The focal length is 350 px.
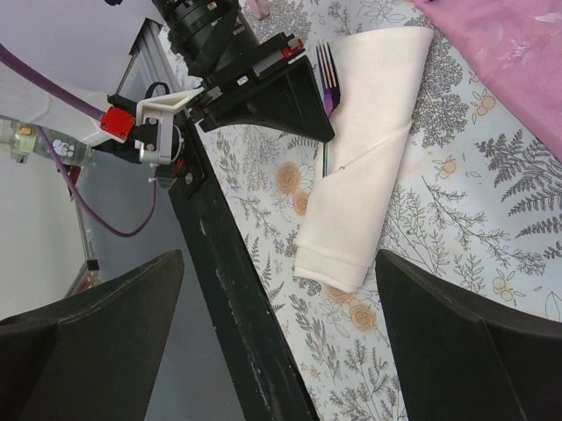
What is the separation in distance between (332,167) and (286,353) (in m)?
0.237

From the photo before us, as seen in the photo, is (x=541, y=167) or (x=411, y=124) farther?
(x=411, y=124)

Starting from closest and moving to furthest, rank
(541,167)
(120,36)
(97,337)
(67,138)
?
(97,337) → (541,167) → (120,36) → (67,138)

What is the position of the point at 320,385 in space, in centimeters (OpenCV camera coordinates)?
(4.4, 19.5, 39.1)

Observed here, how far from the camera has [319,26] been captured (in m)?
0.410

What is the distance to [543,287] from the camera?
0.256 metres

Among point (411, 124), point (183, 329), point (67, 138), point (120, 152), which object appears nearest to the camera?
point (411, 124)

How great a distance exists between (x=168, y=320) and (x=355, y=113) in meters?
0.282

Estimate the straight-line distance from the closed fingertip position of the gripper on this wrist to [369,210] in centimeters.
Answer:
19.7

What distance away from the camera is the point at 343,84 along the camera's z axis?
354 mm

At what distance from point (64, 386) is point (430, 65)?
0.355 m

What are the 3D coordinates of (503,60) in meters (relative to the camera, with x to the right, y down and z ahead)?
(0.176, -0.123, 0.270)

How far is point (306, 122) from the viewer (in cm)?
31.0

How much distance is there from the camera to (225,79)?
0.256m

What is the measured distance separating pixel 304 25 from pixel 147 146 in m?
0.281

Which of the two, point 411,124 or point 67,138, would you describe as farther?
point 67,138

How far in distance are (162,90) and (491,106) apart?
1.904ft

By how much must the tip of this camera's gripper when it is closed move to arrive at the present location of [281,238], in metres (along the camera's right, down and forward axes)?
(0.002, 0.011, 0.289)

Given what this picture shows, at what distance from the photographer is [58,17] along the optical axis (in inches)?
25.27

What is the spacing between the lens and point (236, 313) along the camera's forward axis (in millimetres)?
494

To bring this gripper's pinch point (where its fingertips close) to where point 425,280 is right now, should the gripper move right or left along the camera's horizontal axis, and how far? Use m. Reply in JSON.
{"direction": "right", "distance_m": 0.045}

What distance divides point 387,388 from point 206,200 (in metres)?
0.367

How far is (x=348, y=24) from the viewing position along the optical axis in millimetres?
382

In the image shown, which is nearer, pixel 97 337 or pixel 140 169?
pixel 97 337

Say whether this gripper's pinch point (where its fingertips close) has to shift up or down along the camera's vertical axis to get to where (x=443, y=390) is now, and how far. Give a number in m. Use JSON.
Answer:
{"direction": "down", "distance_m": 0.026}

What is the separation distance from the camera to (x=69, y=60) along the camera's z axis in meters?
0.718

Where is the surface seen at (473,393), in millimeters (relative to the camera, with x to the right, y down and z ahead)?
(41, 38, 73)
